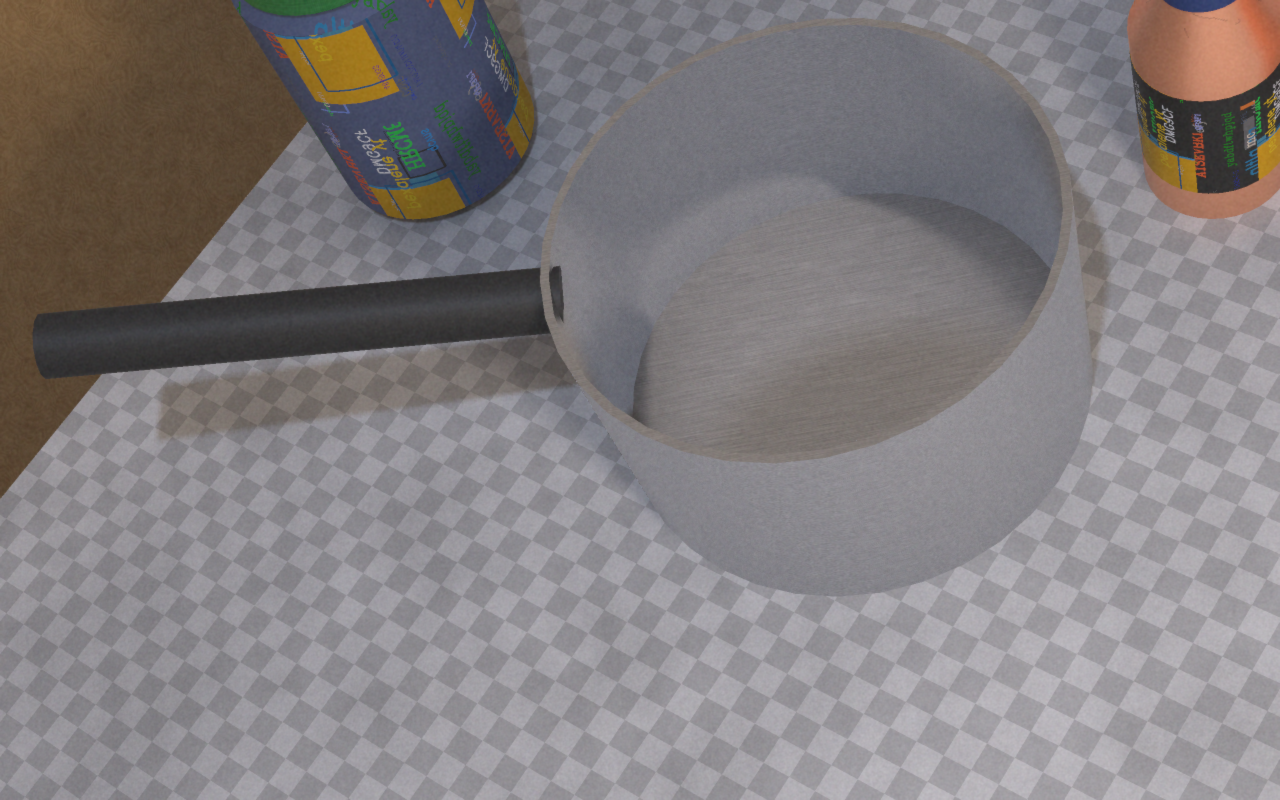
Input: Judging by depth only, is the spot at pixel (1018, 436) nearer to the viewer than the spot at pixel (630, 357)?
Output: yes
Input: Need depth of the pot seen at (764, 305) from the camera. Reply in plain English.
Output: It's 76.7cm away.
Input: For this image, determine the depth of the spot at pixel (578, 473). Reply in plain English.
Output: I'd say 75.6cm.
Input: Estimate how far from the lens the spot at pixel (208, 605) is. Reply in plain English.
Output: About 77.0cm from the camera.
Input: Report the depth value at the spot at pixel (983, 194). Reply in plain English.
Output: 75.0cm, roughly.
Input: Depth to the spot at pixel (885, 585), please. Reply in plain English.
Output: It's roughly 69.6cm from the lens.
Input: how far away is the pot seen at (764, 305) from the spot at pixel (630, 357)
Reply in plain English.
Output: Straight line: 5.2cm.
